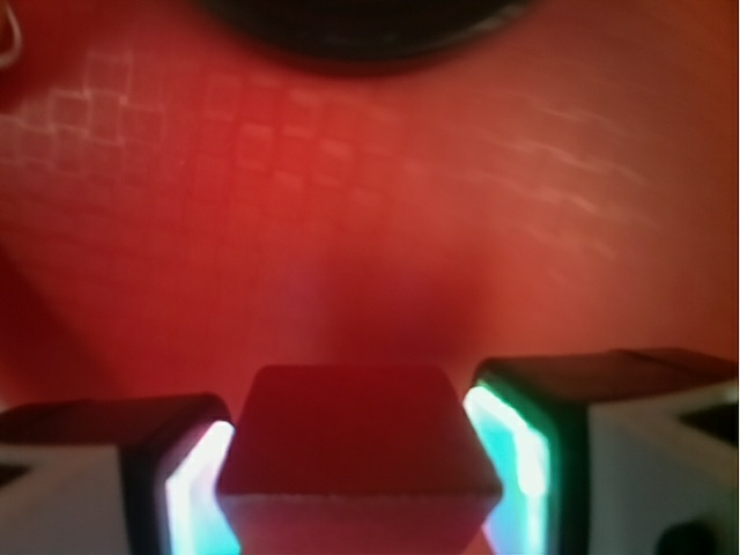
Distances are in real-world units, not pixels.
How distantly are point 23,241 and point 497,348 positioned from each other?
12.8 cm

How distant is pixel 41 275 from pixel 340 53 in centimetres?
9.2

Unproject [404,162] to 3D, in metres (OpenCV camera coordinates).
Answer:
(0.012, -0.028, 0.088)

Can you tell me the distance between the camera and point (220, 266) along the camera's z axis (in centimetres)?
9.5

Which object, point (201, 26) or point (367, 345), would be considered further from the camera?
point (367, 345)

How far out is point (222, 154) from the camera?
8.6 cm

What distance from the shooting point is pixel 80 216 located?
90mm

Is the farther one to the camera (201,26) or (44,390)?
(44,390)

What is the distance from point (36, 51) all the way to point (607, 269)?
0.150 m

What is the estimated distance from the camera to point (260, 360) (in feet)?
0.340

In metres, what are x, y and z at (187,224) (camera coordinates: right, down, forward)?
(-0.040, -0.014, 0.091)

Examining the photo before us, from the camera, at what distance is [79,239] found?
0.091m

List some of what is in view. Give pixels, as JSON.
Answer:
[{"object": "small dark-red wedge block", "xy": [353, 439]}]

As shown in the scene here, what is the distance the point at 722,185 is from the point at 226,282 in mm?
133

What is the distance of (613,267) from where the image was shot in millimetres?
98

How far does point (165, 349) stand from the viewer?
102 millimetres

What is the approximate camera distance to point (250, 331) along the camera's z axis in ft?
0.331
